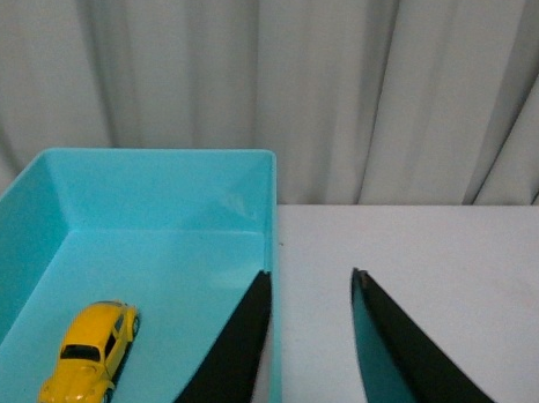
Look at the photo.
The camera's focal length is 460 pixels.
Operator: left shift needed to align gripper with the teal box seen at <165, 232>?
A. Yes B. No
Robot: A
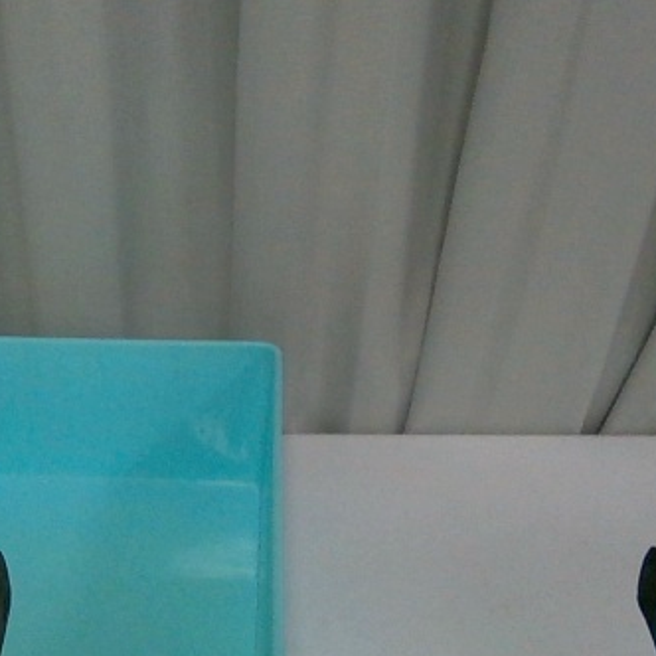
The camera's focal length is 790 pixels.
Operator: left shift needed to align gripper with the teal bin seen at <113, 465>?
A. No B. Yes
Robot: B
